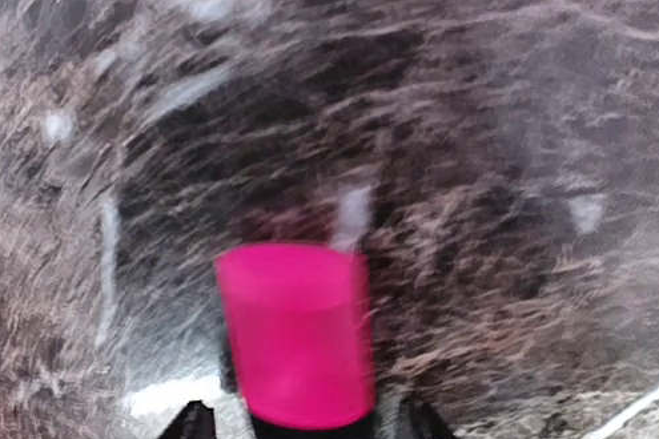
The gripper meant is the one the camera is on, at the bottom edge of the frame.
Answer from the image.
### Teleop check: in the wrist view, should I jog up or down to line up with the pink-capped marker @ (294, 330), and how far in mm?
30 mm up

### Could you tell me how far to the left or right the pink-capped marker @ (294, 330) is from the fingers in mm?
2 mm to the left

